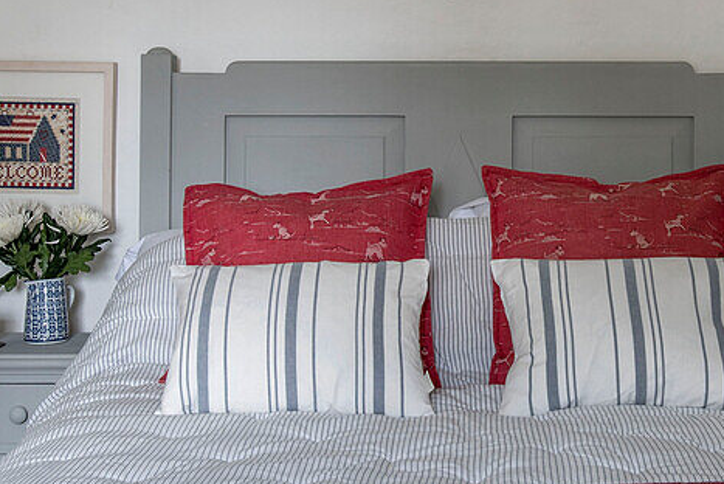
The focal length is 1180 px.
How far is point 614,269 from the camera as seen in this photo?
2.22 m

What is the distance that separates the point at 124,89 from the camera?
2979 millimetres

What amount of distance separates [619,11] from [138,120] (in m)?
1.21

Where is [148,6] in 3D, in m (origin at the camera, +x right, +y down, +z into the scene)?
(-0.51, -0.58, 2.96)

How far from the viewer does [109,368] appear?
96.3 inches

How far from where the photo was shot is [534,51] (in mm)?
2848

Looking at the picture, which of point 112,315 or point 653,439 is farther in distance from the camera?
point 112,315

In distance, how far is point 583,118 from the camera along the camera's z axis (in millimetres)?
2798

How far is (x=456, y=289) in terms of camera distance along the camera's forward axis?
7.97 ft

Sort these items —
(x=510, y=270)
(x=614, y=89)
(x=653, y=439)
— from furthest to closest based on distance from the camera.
(x=614, y=89)
(x=510, y=270)
(x=653, y=439)

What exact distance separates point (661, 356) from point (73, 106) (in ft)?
5.31

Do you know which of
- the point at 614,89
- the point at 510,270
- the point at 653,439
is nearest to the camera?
the point at 653,439

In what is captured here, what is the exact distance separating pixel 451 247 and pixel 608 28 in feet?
2.44

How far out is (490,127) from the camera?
281 cm

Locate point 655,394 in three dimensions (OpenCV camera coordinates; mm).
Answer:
(525, 276, 2082)

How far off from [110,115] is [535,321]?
130 centimetres

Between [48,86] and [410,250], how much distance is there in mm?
1076

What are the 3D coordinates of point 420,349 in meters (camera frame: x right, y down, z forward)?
(0.12, 0.21, 2.33)

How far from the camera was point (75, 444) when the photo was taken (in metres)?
2.02

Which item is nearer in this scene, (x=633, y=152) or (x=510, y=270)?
(x=510, y=270)

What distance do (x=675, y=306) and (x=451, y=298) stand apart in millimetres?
486

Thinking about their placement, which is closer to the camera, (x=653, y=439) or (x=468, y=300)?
(x=653, y=439)

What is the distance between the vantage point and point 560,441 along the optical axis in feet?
6.31
